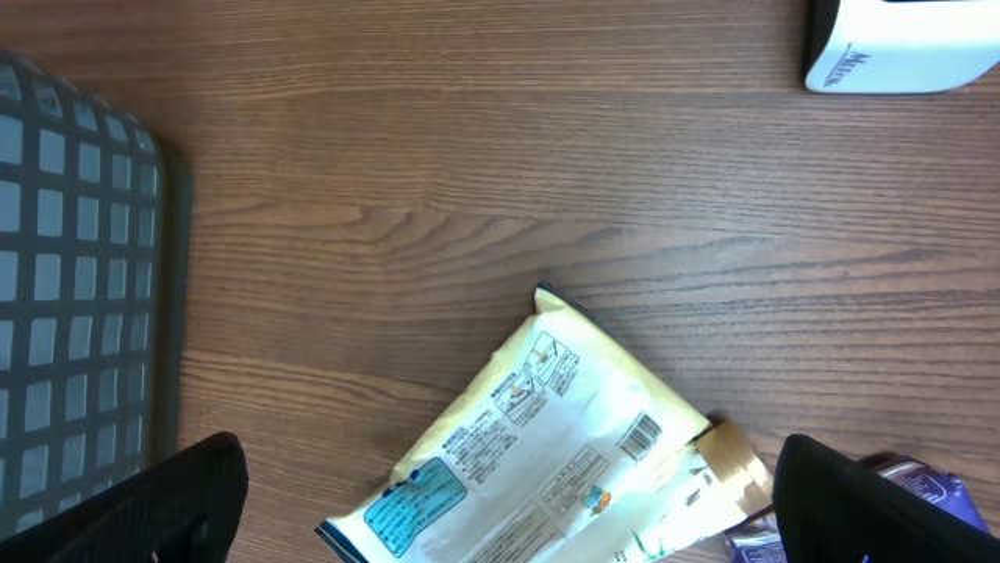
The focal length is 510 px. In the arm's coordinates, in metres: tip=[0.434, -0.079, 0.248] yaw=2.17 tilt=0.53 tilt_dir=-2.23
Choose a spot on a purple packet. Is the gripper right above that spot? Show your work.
Purple packet: pixel (755, 537)
Spot straight below the gripper: (563, 354)
Offset right in the picture ≈ 0.116 m
Offset up in the picture ≈ -0.109 m
Picture right, in the arm's axes = (cos(yaw), sin(yaw)) = (cos(2.17), sin(2.17)) = (-0.564, 0.826)
Picture up, in the arm's axes = (-sin(yaw), cos(yaw)) = (-0.826, -0.564)
Move = offset right × picture right + offset up × picture up = 0.116 × (-0.564, 0.826) + (-0.109) × (-0.826, -0.564) = (0.025, 0.157) m
Target = tip + move = (0.434, -0.079) + (0.025, 0.157) = (0.459, 0.078) m
Distance to move = √(0.025² + 0.157²) = 0.159 m
Lined up (within 0.02 m)? 0.159 ≥ 0.02, so no
